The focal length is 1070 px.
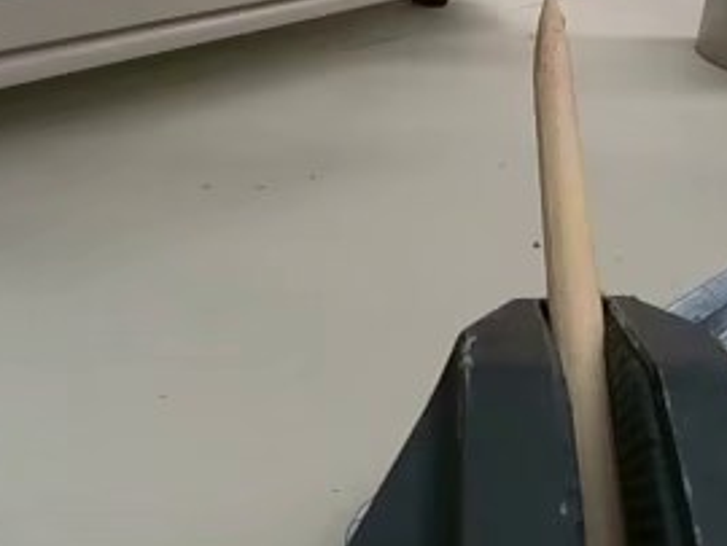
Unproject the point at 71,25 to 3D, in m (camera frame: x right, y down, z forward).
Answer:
(-0.091, -0.078, 0.348)

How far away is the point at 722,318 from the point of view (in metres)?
0.288

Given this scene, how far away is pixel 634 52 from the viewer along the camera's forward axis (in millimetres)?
483

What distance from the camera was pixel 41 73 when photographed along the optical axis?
1.137 feet

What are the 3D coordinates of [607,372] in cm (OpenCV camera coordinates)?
(2.1, 0.8, 8.8)

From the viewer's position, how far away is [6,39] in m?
0.336

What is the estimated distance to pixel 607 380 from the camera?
0.087 m

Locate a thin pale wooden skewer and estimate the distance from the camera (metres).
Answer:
(569,267), 0.102 metres

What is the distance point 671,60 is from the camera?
48.4cm

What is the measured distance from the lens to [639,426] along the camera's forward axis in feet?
0.244

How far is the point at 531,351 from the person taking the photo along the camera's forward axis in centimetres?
8.2
